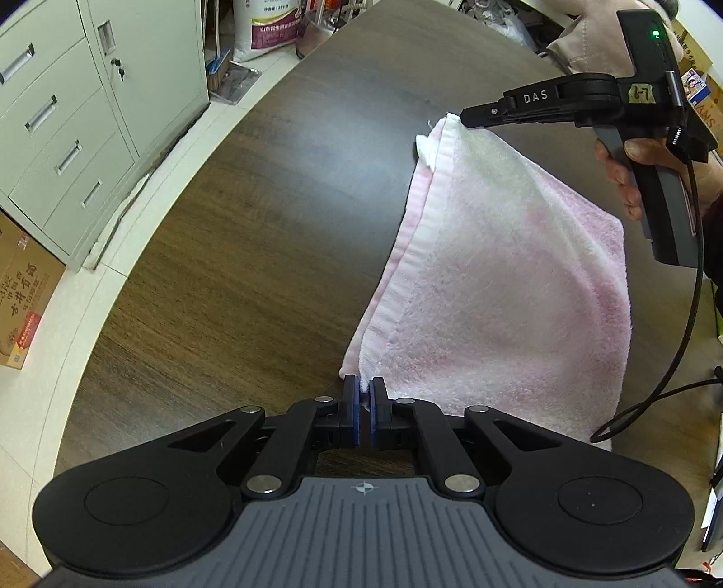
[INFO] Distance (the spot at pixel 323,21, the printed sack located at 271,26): 0.23 m.
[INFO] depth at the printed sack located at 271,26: 1.05 m.
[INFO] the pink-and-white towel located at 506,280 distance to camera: 0.24 m.
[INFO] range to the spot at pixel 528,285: 0.24 m.
